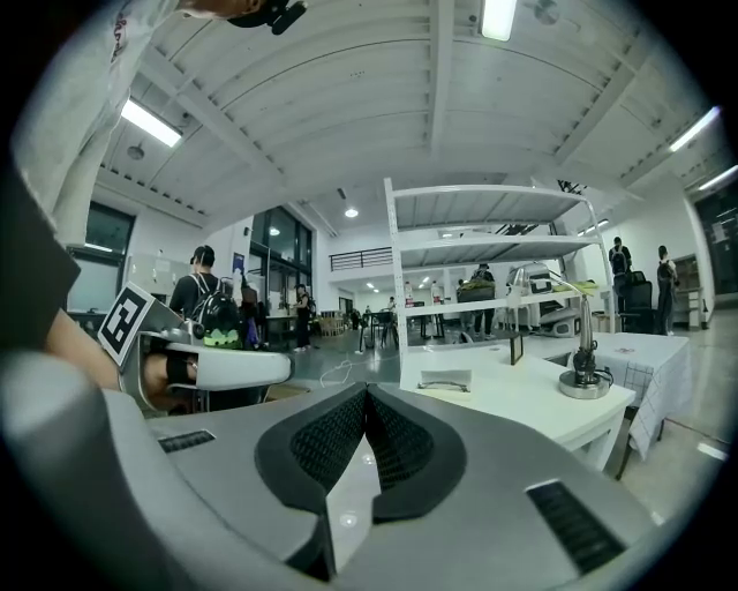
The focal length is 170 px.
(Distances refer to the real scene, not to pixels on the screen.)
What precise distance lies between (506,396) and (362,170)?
230.1 centimetres

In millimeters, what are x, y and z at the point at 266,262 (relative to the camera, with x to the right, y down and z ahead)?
(-2835, -881, 4373)

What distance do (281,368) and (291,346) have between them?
4.146 metres

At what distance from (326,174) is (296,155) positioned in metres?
0.432

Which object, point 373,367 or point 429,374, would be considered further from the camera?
point 373,367

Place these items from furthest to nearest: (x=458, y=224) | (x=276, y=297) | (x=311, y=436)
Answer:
(x=276, y=297), (x=458, y=224), (x=311, y=436)

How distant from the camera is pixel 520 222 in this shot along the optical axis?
1.418 m

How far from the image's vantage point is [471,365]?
638 mm

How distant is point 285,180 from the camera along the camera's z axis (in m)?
1.945

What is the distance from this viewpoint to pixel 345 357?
2.816 metres

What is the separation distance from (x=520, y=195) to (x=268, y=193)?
285.9 centimetres

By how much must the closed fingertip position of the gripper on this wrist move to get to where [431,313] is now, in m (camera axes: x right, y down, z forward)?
(0.380, 0.060, 0.894)

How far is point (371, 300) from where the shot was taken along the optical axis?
6126 mm

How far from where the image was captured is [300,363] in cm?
258.3

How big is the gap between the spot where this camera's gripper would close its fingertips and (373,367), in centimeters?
232.2

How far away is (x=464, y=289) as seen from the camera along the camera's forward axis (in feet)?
4.266

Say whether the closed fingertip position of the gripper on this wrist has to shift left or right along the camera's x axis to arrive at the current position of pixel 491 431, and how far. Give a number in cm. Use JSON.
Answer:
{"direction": "right", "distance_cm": 6.3}

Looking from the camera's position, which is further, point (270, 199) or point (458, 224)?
point (270, 199)

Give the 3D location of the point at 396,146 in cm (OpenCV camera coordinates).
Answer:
(30.7, -170.7, 163.3)

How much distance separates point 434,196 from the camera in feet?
3.768

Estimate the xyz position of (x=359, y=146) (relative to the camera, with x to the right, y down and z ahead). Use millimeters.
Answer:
(-115, -1680, 1617)

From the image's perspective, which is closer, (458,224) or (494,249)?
(494,249)

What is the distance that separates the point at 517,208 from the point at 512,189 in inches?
14.50

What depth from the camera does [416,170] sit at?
177.4 cm

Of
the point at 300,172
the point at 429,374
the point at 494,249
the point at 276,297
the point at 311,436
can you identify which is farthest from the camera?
the point at 276,297

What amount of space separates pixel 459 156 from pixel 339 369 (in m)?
3.063

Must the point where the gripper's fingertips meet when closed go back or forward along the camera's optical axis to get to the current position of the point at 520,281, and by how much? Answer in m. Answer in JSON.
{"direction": "forward", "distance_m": 0.305}
